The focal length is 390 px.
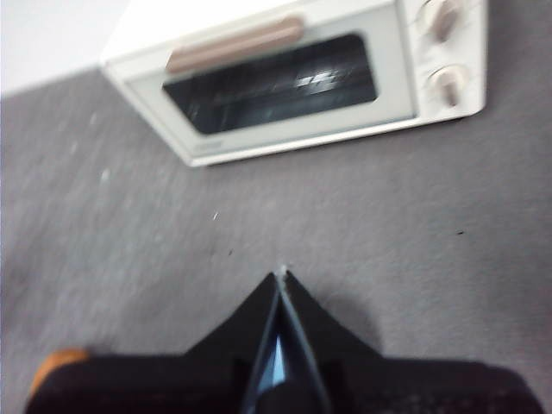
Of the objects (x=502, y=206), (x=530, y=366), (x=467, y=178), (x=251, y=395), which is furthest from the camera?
(x=467, y=178)

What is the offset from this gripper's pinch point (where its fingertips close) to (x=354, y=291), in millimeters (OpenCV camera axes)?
(70, 58, 242)

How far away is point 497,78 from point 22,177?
0.76m

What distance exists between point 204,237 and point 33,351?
247mm

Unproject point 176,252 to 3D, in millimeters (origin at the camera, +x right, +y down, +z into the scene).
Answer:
(-131, 57, 478)

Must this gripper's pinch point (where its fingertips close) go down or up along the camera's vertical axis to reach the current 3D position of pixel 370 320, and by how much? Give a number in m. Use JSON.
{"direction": "down", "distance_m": 0.079}

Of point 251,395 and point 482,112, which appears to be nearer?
point 251,395

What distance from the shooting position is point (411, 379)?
0.179ft

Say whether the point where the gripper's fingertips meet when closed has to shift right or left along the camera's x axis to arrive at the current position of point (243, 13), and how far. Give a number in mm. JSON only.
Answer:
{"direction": "left", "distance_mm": 34}

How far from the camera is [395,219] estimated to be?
1.326 feet

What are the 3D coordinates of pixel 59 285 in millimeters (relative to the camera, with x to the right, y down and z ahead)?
(-295, 106, 514)

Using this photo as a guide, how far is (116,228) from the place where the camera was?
21.10 inches

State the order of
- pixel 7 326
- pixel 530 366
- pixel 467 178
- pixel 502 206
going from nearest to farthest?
pixel 530 366, pixel 502 206, pixel 467 178, pixel 7 326

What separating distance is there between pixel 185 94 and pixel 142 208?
0.628 feet

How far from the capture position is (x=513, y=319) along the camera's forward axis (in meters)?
0.32

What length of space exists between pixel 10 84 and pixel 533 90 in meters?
1.05

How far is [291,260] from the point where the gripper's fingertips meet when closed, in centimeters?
28.7

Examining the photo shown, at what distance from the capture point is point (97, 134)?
68.6 centimetres

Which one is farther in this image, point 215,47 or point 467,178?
point 467,178

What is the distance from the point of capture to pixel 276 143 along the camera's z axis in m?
0.48

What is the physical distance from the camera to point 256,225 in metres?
0.46

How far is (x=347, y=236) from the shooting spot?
1.353ft

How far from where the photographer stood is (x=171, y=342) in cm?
41.3

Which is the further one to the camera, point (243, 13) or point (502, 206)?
point (502, 206)

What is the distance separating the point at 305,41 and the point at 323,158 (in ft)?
0.52

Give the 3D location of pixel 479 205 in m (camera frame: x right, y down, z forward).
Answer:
(0.192, 0.000, 0.382)

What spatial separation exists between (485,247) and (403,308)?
0.10 metres
